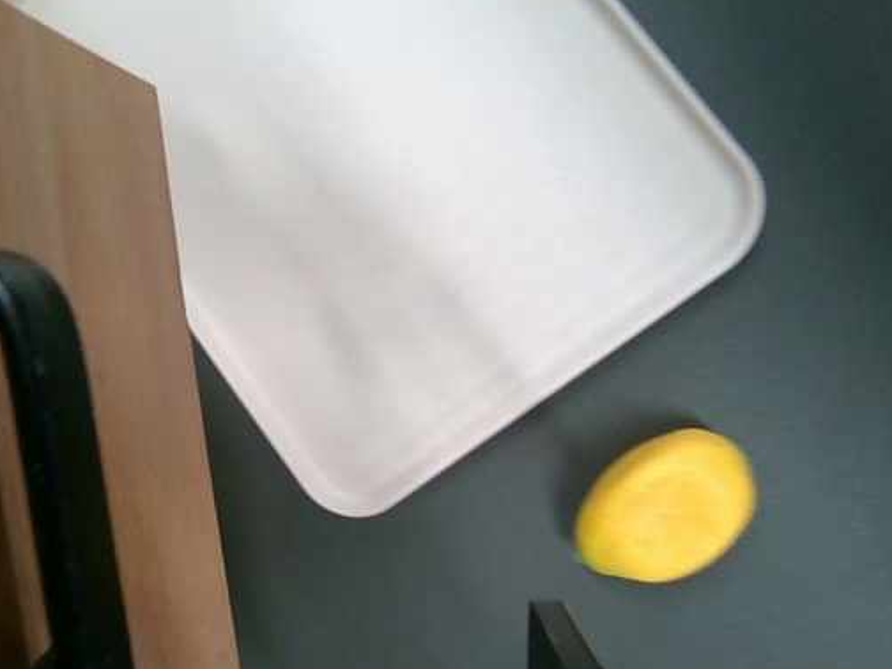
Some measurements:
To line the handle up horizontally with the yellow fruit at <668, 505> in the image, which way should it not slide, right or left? Left.
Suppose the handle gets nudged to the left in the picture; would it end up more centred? No.
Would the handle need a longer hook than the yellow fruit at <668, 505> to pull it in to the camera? No.
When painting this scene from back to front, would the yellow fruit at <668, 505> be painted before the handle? Yes.
